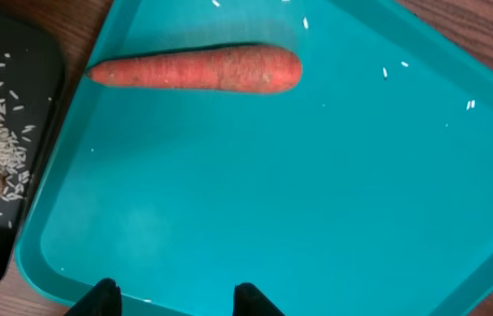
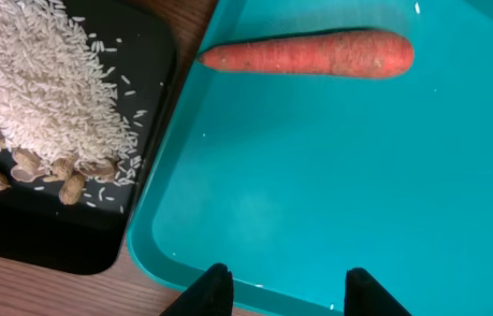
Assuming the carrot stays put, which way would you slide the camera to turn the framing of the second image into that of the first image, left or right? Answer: right
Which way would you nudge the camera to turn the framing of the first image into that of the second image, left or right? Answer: left
